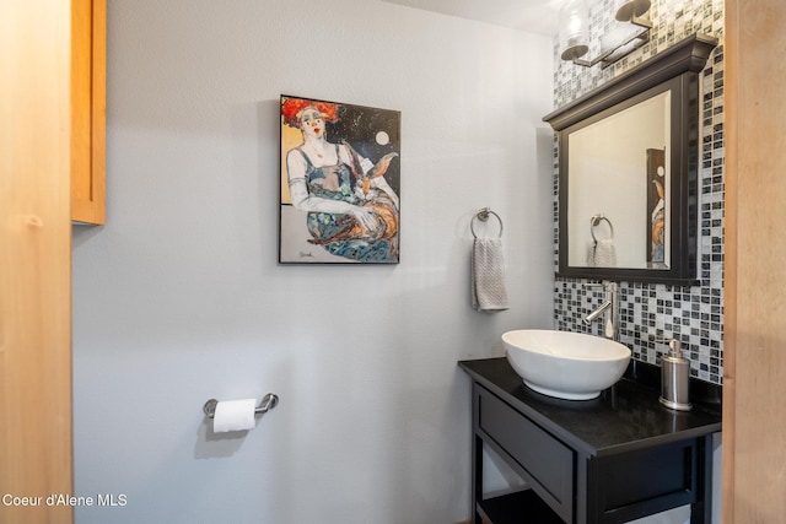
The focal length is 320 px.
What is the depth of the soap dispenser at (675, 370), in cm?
97.9
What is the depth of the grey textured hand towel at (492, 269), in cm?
138.9
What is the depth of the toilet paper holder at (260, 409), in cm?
117.5
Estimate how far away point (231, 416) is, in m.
1.121
